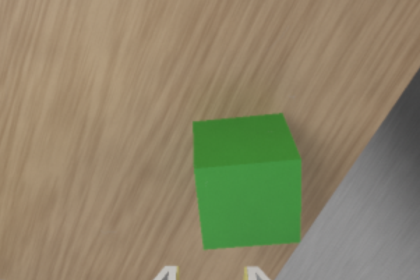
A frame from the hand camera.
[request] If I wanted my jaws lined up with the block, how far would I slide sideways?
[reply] right: 1.8 centimeters
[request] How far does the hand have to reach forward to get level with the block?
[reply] 6.0 centimeters
